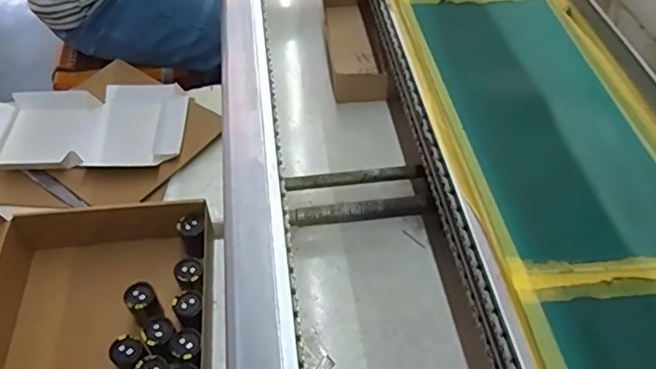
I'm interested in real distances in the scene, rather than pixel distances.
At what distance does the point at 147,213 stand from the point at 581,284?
0.49 metres

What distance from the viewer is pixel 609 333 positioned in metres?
0.38

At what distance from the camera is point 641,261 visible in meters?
0.41

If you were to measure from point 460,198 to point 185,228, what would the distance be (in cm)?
35.8

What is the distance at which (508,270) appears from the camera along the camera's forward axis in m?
0.40

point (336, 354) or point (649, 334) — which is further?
point (336, 354)

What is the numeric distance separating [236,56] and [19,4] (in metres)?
2.10

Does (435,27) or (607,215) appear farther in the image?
(435,27)

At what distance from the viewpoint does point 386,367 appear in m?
0.47

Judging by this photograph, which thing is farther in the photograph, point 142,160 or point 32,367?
point 142,160

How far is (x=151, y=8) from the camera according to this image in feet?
3.16

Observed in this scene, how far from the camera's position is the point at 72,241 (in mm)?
686

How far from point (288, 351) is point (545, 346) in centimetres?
17.1

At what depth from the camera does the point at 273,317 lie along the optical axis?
0.38 meters

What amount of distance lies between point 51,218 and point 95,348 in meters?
0.17

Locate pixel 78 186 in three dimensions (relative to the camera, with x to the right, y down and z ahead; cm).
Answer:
(-36.0, 0.3, 76.2)

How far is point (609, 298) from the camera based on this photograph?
1.286 ft

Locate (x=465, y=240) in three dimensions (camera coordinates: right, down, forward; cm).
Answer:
(11.0, 4.5, 44.1)

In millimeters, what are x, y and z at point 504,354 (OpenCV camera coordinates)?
(122, 118, 379)

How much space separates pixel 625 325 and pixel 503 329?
8.1 centimetres

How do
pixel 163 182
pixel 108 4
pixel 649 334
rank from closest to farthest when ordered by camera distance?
1. pixel 649 334
2. pixel 163 182
3. pixel 108 4

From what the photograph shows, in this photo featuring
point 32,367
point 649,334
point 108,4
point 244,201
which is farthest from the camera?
point 108,4

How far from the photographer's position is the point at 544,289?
0.39 meters
